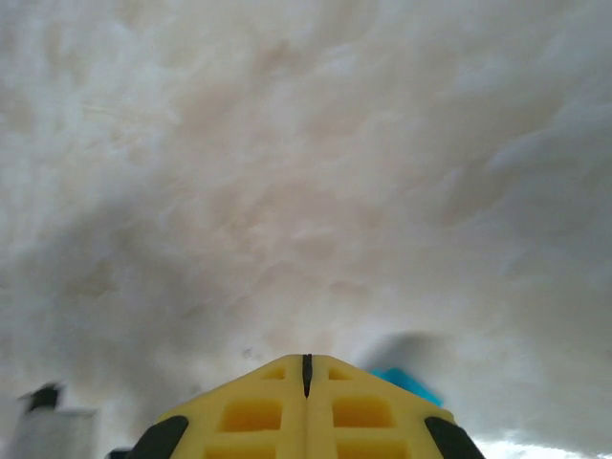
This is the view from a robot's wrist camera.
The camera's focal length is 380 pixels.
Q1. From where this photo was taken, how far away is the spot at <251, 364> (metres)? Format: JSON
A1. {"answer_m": 0.198}

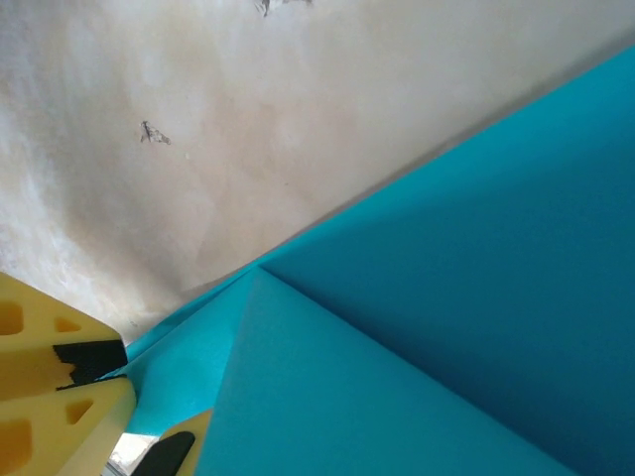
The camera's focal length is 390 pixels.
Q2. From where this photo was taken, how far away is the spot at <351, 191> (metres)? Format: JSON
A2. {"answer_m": 0.071}

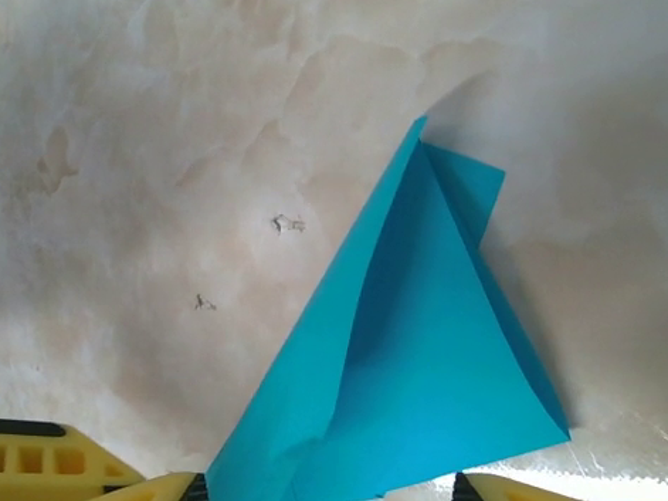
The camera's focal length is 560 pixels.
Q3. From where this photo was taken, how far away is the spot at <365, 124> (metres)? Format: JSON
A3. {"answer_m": 0.149}

